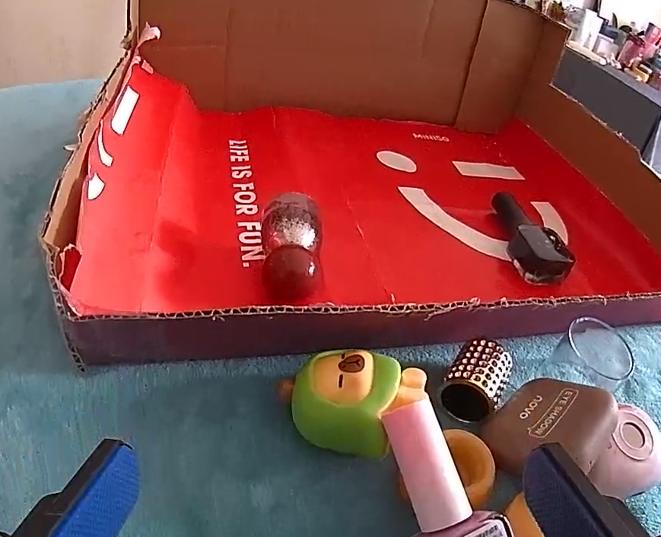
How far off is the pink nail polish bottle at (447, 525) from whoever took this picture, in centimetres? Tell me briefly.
About 12.3 centimetres.
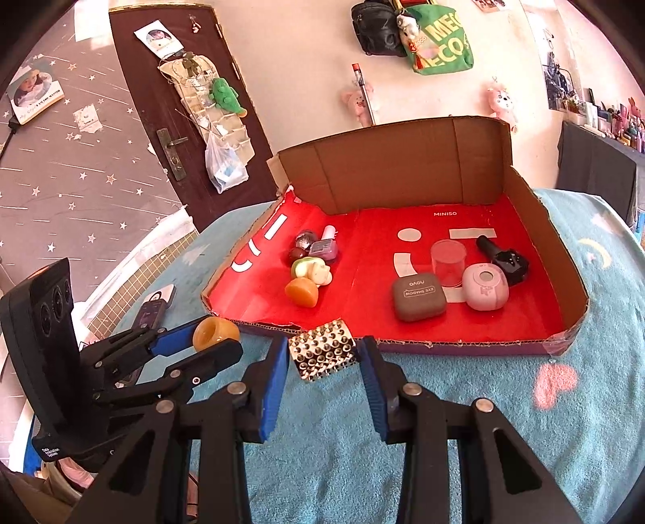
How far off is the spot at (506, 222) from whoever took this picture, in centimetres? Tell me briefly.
About 25.7 centimetres.
